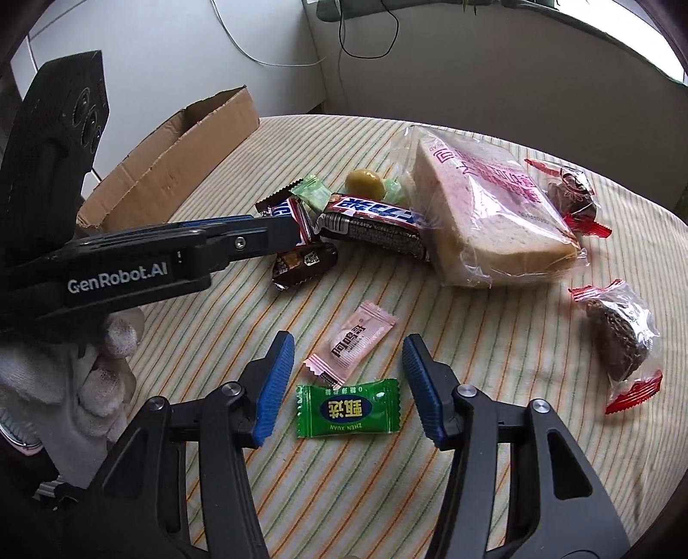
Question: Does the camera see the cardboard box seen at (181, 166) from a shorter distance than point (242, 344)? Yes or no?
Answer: No

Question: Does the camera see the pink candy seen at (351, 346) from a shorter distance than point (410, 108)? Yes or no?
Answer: Yes

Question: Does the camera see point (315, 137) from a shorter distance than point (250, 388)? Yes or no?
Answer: No

